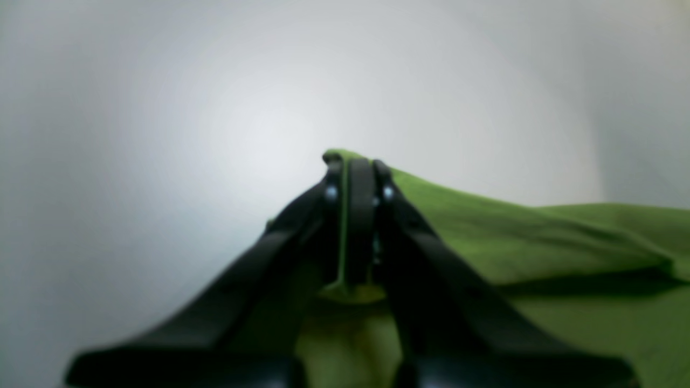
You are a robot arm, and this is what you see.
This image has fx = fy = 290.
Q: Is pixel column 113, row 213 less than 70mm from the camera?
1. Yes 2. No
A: 2.
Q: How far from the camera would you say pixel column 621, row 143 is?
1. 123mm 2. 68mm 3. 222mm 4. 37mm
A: 3.
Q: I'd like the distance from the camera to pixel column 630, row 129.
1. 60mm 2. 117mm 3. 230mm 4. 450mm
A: 3.
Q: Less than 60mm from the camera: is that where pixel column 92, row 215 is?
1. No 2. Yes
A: 1.
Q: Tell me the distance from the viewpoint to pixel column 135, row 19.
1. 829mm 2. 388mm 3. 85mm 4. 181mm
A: 4.
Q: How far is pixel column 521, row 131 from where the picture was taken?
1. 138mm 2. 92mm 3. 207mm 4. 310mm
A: 3.
